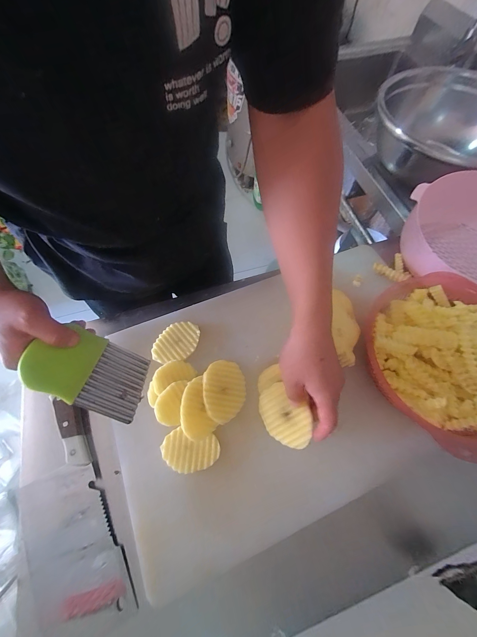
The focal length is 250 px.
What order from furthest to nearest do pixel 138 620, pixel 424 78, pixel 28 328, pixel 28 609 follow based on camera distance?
pixel 424 78 → pixel 138 620 → pixel 28 609 → pixel 28 328

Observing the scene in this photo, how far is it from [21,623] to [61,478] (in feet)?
0.484

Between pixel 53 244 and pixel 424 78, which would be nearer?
pixel 53 244

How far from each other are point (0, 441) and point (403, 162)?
1011 millimetres

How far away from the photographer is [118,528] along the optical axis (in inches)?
13.36

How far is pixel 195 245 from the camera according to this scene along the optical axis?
1.462 ft

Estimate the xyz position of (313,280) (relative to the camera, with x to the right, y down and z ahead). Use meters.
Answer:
(0.084, -0.042, 0.279)

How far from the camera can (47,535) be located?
32.9 centimetres

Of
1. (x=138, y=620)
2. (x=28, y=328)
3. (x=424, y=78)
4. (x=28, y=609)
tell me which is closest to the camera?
(x=28, y=328)

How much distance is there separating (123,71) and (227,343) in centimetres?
39.4

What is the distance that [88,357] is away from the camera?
0.306 metres

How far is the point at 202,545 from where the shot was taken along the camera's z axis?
0.329 meters

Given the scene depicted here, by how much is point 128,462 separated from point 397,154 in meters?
0.861

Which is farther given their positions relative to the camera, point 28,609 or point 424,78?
point 424,78

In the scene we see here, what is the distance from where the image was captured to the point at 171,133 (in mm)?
369

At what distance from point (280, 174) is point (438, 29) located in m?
1.399

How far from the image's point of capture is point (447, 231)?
1.867ft

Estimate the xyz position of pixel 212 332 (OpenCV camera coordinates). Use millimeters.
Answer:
(-45, 25, 439)

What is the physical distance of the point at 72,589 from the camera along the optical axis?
0.309 metres

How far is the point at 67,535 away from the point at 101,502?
0.052 meters

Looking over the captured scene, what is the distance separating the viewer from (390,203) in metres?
0.624

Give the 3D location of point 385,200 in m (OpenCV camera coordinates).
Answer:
(0.372, -0.300, 0.635)

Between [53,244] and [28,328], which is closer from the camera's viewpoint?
[28,328]
